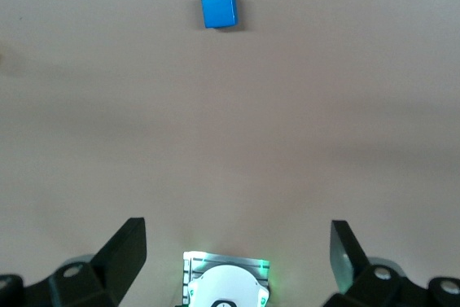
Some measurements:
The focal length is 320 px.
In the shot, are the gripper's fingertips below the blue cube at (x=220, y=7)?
Yes.

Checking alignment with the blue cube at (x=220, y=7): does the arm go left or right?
Looks like left.

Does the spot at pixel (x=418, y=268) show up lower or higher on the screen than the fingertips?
In the frame, the spot at pixel (x=418, y=268) appears lower than the fingertips.

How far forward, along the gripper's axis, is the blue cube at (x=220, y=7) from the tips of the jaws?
Estimated 36.1 cm.

